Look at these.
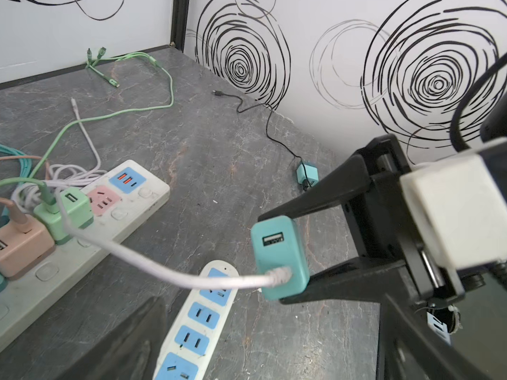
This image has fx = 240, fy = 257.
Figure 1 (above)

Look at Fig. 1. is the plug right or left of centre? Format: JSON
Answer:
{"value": "left"}
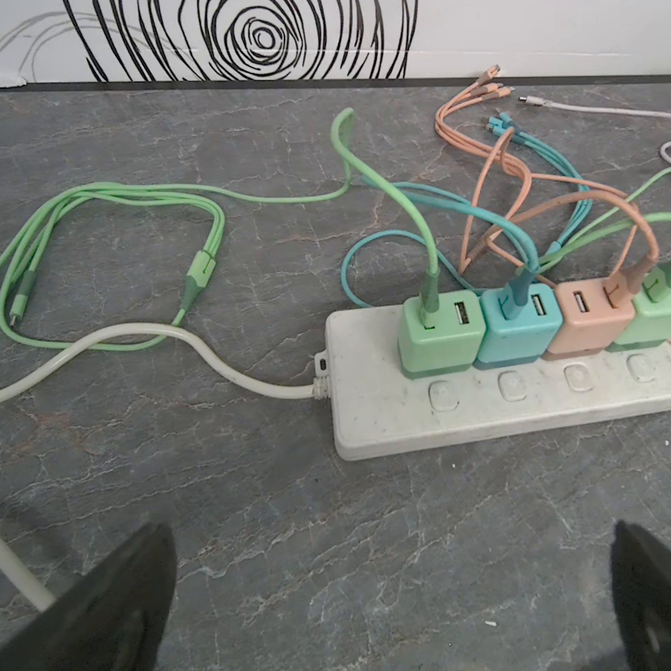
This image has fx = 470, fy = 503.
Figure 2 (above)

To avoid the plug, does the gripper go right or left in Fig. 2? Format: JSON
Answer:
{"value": "left"}
